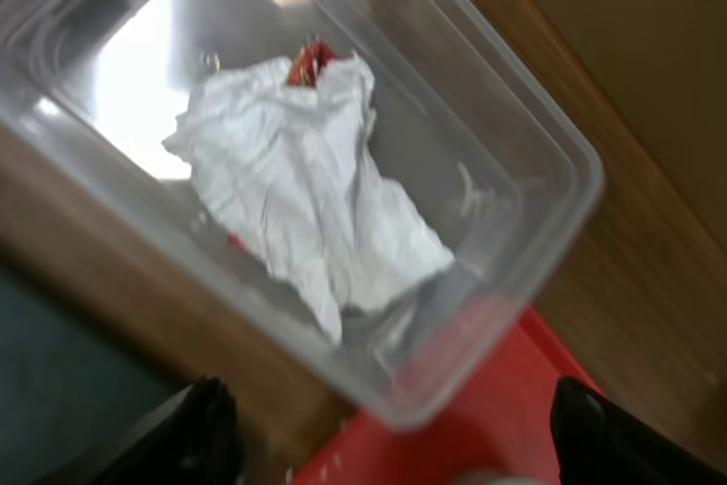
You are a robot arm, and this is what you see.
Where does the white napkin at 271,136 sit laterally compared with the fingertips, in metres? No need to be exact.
left 0.07
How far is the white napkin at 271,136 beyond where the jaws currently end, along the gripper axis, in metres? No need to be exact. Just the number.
0.20
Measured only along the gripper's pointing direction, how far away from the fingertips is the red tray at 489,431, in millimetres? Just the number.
175
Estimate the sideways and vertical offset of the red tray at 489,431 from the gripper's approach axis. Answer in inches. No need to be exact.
right 3; down 8
